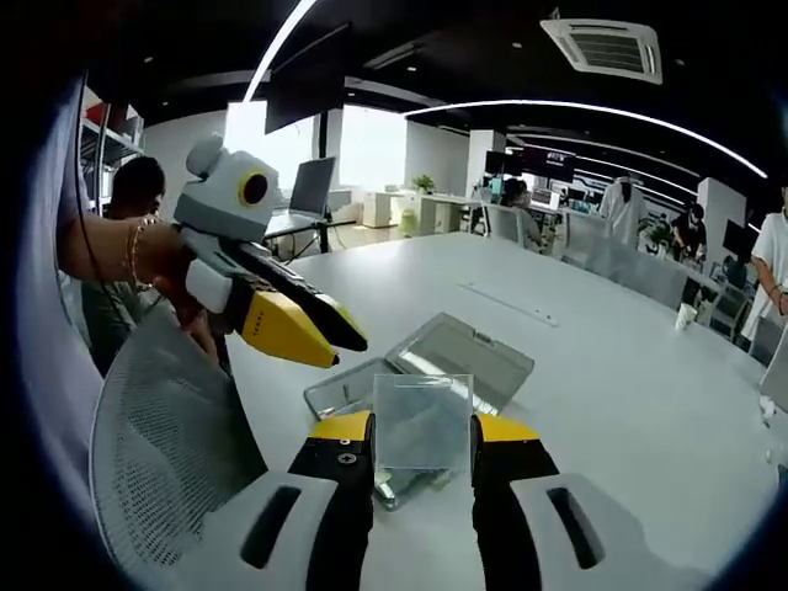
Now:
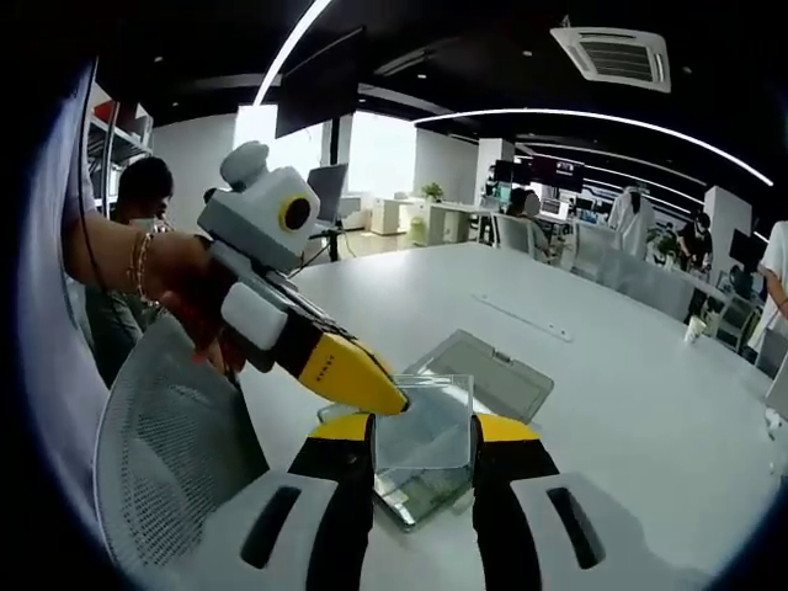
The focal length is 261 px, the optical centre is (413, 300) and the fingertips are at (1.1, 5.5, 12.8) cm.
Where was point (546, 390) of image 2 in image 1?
[526, 371]
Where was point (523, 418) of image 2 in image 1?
[504, 397]
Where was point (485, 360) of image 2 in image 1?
[467, 341]
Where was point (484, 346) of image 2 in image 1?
[465, 327]
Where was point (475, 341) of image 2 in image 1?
[457, 323]
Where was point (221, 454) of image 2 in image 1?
[214, 445]
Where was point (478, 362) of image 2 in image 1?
[460, 344]
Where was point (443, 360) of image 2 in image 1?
[427, 343]
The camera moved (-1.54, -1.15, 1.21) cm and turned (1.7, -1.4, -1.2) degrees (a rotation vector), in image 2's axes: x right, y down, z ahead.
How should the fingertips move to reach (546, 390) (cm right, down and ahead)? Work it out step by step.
Match in image 1: (526, 371)
Lens distortion: too large to triangulate
Estimated depth ≈ 27.2 cm
Right of the camera ≈ 16.0 cm
Down from the camera ≈ 10.9 cm
From the fingertips = (right, down, depth) − fingertips = (16.0, 10.9, 27.2) − (1.1, 5.5, 12.8) = (14.9, 5.4, 14.4) cm
Between the fingers? no
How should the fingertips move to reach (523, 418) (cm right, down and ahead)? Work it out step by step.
Match in image 1: (504, 397)
Lens distortion: too large to triangulate
Estimated depth ≈ 25.5 cm
Right of the camera ≈ 12.5 cm
Down from the camera ≈ 13.3 cm
From the fingertips = (right, down, depth) − fingertips = (12.5, 13.3, 25.5) − (1.1, 5.5, 12.8) = (11.4, 7.8, 12.7) cm
Between the fingers? no
